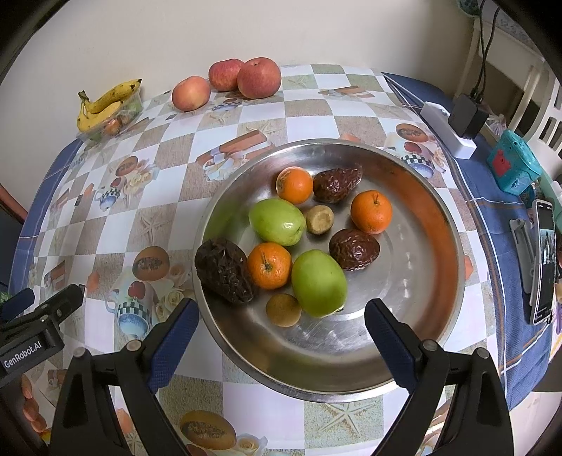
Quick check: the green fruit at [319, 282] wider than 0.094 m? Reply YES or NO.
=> NO
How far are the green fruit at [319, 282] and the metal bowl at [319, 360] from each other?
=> 0.066 m
